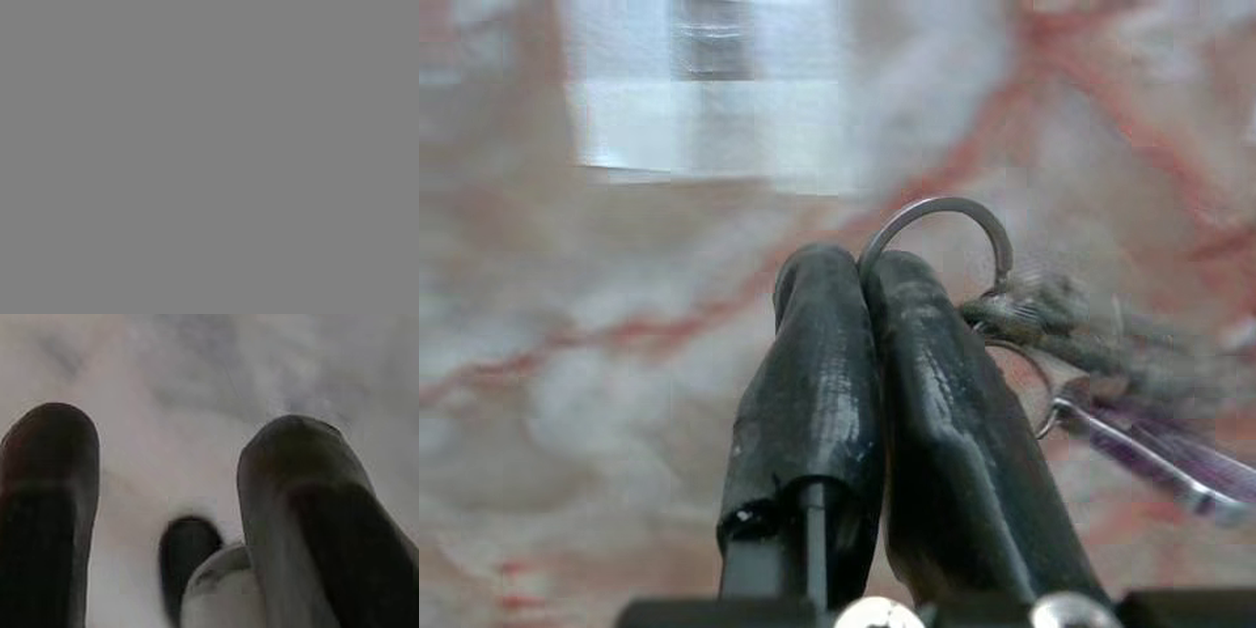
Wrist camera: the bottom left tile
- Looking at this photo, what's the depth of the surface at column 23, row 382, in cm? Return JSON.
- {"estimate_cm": 63.4}
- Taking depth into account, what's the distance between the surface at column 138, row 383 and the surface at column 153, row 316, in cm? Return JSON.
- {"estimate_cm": 7.5}
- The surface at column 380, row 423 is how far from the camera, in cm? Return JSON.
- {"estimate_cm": 67.7}
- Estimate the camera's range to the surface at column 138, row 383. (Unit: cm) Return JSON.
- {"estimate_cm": 64.9}
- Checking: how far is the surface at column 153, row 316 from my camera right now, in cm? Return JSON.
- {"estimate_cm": 65.3}
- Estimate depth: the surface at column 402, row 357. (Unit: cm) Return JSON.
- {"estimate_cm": 68.2}
